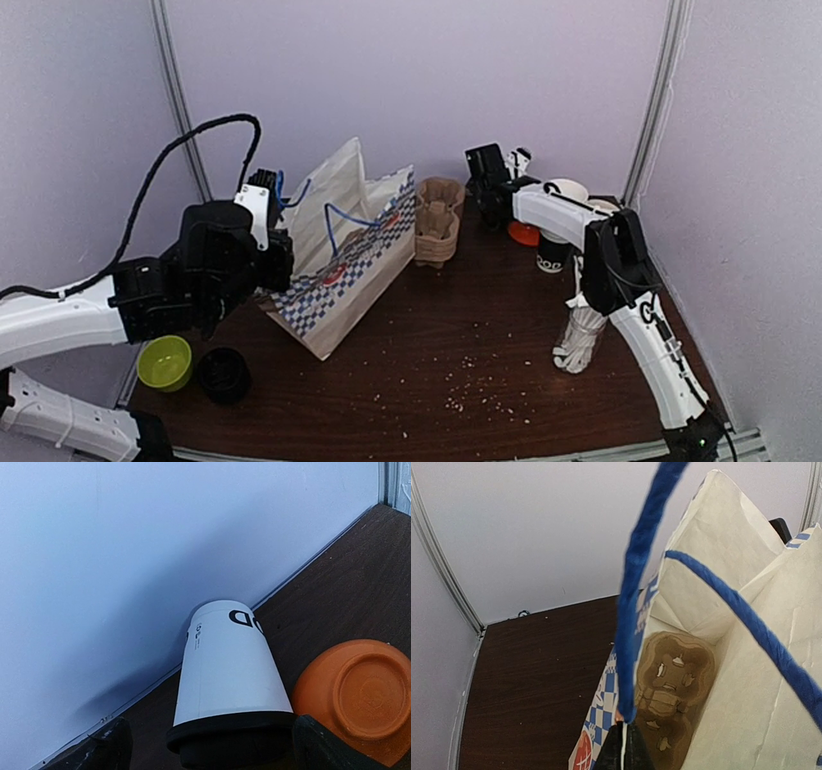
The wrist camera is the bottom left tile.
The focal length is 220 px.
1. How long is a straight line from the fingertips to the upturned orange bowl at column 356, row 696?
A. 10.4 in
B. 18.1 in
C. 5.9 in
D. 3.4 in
D
